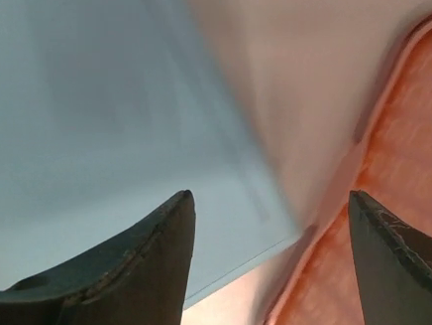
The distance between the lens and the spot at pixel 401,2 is 26 cm.
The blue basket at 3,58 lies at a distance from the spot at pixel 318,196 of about 20 cm.
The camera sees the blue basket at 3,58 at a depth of 24 cm.
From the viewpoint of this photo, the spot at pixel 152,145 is 25 cm away.
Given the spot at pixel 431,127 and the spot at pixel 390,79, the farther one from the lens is the spot at pixel 390,79.
